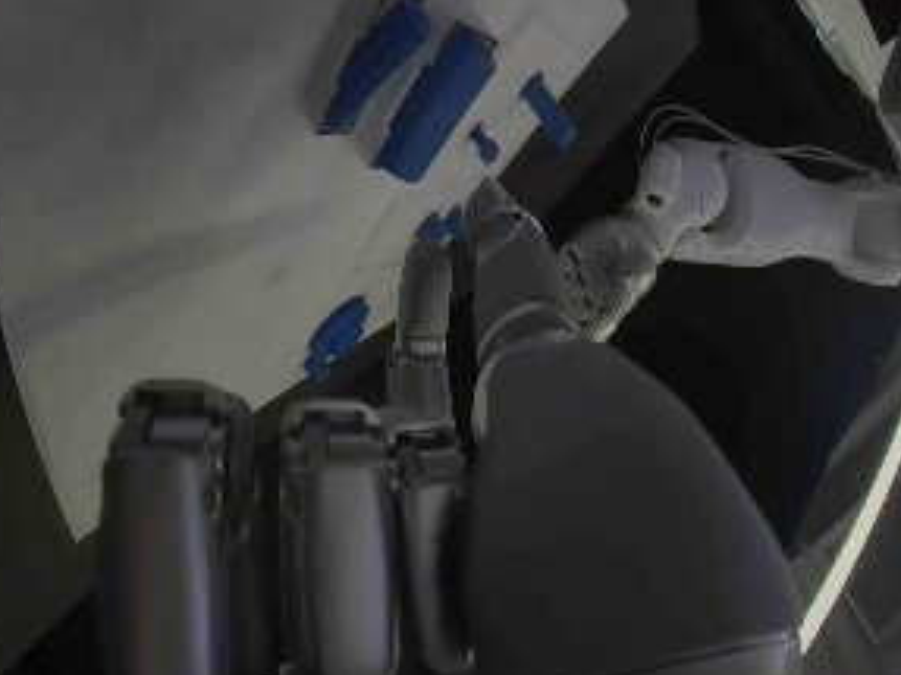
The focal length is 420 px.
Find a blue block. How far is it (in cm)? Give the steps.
Position in the image: (441, 98)
Endpoints: (391, 170), (481, 34)
Apparent size = √((481 − 391)² + (170 − 34)²) = 163 px
True size ≈ 6.2 cm
Distance from the camera = focal length × true size ÷ apparent size = 420 × 6.2 ÷ 163 = 16.0 cm
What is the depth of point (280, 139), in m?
0.147
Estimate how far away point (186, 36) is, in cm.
8.4
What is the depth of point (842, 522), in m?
2.198
